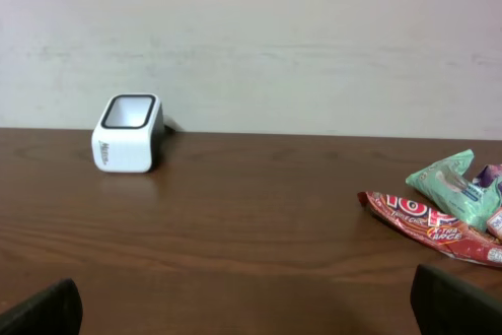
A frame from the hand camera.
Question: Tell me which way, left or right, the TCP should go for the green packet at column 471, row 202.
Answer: Right for the green packet at column 471, row 202.

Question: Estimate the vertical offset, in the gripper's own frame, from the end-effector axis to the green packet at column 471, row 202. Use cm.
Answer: The up/down offset of the green packet at column 471, row 202 from the tool axis, in the end effector's frame, is 10.1 centimeters down.

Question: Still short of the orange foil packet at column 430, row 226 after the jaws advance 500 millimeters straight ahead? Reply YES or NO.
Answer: NO.

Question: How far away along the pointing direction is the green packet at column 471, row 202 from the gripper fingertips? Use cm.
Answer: That'd be 25.1 centimeters.

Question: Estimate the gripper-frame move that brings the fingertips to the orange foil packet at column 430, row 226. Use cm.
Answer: The gripper should go 20.8 centimeters to the right, 12.1 centimeters down and 23.2 centimeters forward.

